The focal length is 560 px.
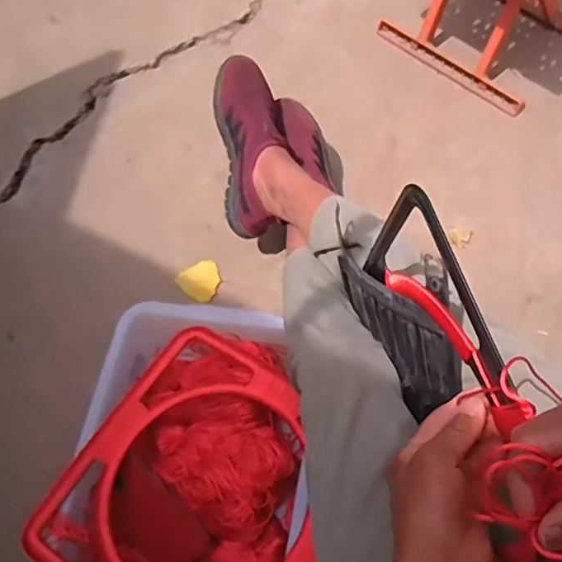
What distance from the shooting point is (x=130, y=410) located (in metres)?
0.759

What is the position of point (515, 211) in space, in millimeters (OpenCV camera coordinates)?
(393, -115, 885)

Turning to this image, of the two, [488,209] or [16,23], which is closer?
[488,209]

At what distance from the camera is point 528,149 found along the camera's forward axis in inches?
36.72

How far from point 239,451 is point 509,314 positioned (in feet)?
1.459

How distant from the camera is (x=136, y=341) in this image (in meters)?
0.841

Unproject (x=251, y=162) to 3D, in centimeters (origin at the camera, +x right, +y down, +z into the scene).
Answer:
(-3.4, -16.3, 81.4)

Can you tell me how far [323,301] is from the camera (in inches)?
23.49

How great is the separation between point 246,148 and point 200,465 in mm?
435

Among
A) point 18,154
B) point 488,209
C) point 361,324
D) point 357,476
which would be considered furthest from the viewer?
point 18,154

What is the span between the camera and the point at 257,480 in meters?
0.690

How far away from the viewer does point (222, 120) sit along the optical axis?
2.758 ft

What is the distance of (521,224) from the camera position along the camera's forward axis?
2.864ft

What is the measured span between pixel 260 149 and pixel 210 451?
1.355ft

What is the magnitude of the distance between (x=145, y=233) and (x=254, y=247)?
0.187 m

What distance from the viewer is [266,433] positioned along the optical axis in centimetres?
73.3

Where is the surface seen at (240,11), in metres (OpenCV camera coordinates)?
(-0.068, -0.539, 1.194)

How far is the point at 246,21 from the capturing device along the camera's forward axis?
1185 millimetres

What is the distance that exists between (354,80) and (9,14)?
73.5cm

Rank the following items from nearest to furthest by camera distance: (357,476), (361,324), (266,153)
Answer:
(357,476)
(361,324)
(266,153)

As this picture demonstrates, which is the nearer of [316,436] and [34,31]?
[316,436]

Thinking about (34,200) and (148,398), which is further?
(34,200)

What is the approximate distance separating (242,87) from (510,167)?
1.517ft
